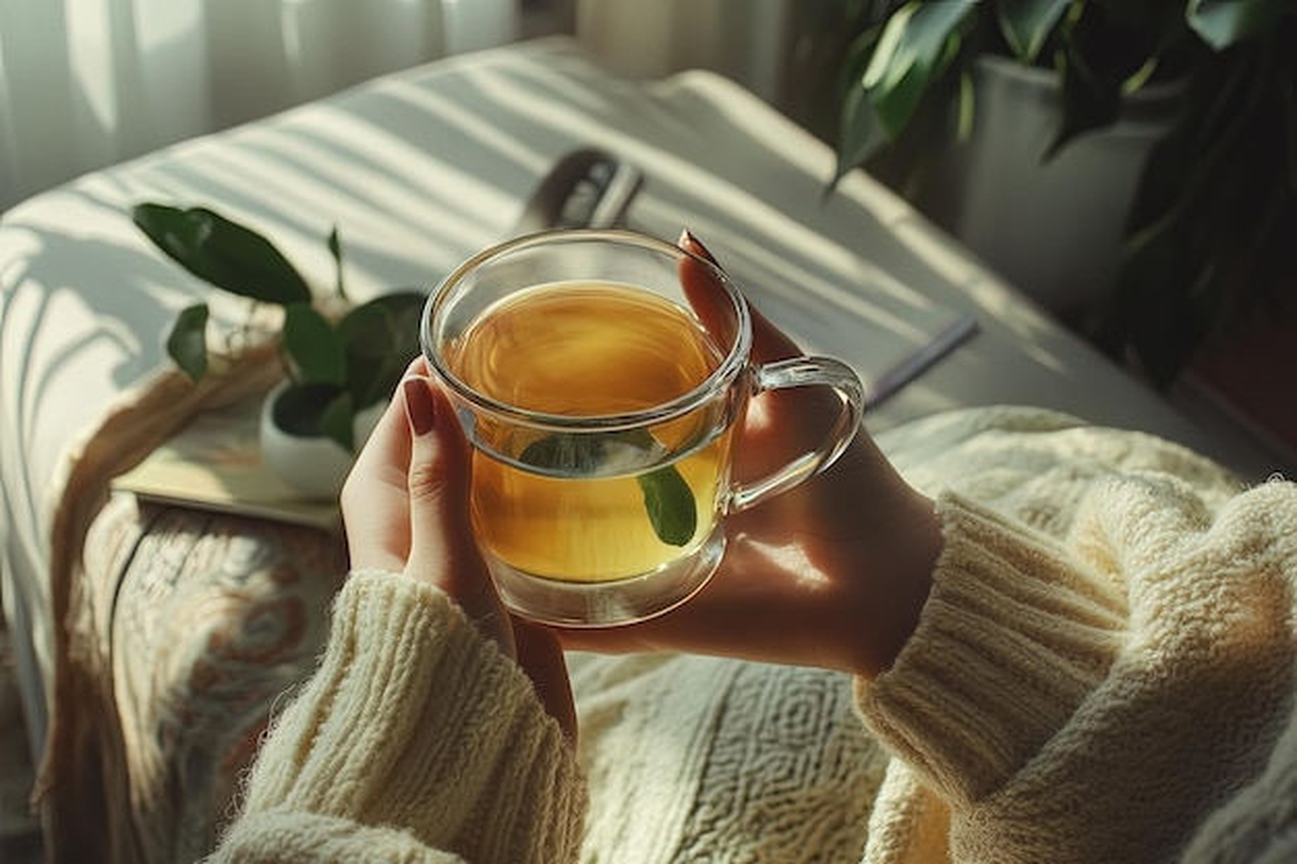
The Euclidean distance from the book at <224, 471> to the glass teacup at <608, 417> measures 34.5 cm.
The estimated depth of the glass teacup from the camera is 66.3 cm.
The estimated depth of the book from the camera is 96.5 cm.
